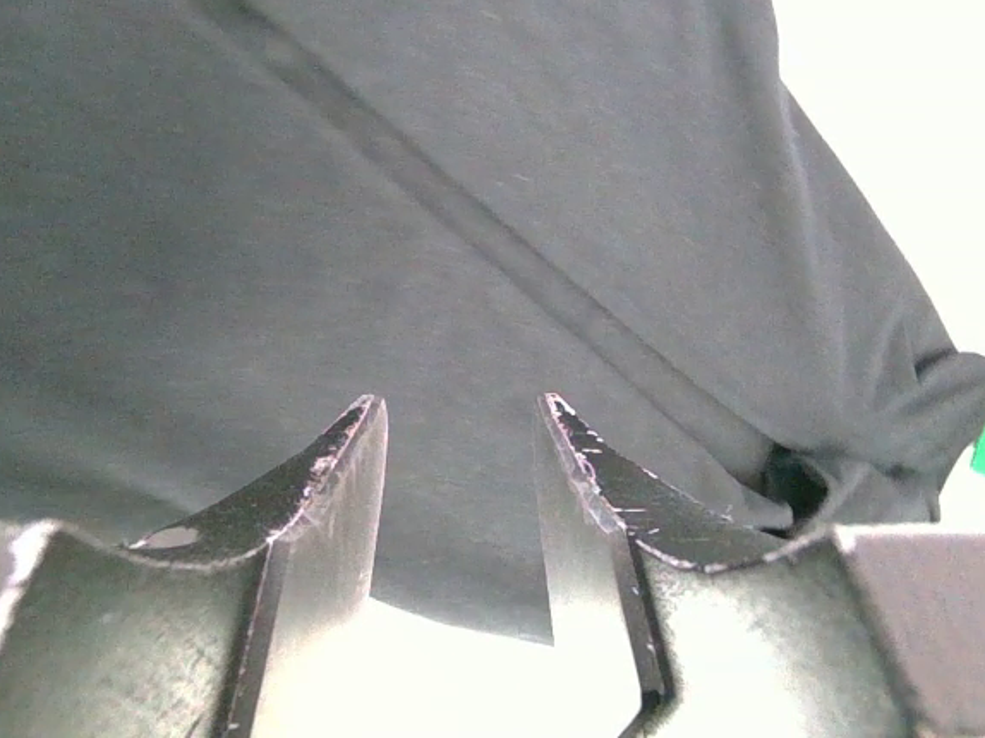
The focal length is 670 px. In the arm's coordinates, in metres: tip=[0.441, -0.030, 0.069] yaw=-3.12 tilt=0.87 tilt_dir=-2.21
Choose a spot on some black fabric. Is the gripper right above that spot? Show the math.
Black fabric: at (254, 170)
Where the gripper would land: (358, 364)
Error right in the picture ~ -0.025 m
Error up in the picture ~ 0.053 m
Picture right, in the arm's axes = (cos(yaw), sin(yaw)) = (cos(-3.12), sin(-3.12)) = (-1.000, -0.022)
Picture up, in the arm's axes = (-sin(yaw), cos(yaw)) = (0.022, -1.000)
Move = error right * picture right + error up * picture up = -0.025 * (-1.000, -0.022) + 0.053 * (0.022, -1.000) = (0.026, -0.052) m
Goal = tip + move = (0.441, -0.030) + (0.026, -0.052) = (0.467, -0.082) m
Length of the move = sqrt(0.026**2 + (-0.052)**2) = 0.058 m
Lined up (within 0.02 m)? 0.058 >= 0.02, so no
